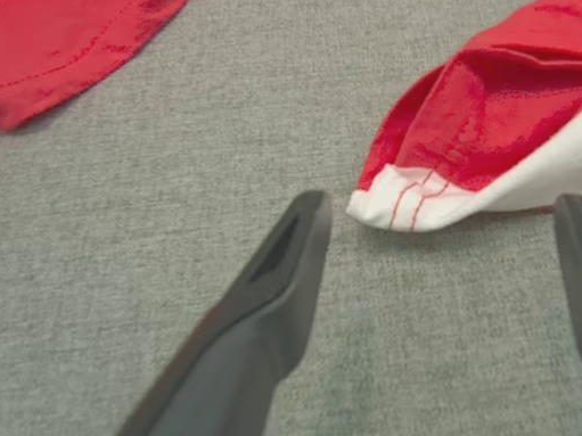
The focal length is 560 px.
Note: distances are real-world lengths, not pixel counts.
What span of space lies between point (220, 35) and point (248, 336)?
152 millimetres

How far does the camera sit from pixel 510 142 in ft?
0.451

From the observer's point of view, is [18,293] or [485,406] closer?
[485,406]

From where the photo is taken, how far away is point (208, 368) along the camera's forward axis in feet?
0.239

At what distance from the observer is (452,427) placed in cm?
11.7

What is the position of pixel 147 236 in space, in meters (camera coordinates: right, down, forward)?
(-0.036, 0.004, 0.160)

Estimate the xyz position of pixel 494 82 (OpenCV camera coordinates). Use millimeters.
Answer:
(54, -36, 140)

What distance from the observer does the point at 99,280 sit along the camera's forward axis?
6.09 inches

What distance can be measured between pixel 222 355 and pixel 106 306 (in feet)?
0.274

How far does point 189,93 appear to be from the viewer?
0.619 feet

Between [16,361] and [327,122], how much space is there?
3.88 inches

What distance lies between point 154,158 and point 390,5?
0.100 meters

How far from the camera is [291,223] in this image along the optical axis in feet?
0.315

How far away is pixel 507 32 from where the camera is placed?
0.474 feet

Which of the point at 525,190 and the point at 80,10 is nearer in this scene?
the point at 525,190

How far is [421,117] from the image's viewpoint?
5.48 inches

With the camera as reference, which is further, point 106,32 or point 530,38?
point 106,32

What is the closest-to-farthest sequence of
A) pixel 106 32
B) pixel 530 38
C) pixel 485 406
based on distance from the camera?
pixel 485 406 → pixel 530 38 → pixel 106 32

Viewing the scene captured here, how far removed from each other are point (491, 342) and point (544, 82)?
0.230 feet

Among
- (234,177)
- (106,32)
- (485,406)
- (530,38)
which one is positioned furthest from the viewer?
(106,32)

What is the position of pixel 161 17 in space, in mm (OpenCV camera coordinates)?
(-45, -72, 210)

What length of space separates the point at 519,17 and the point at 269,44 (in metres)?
0.087

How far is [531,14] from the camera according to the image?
14.9 cm
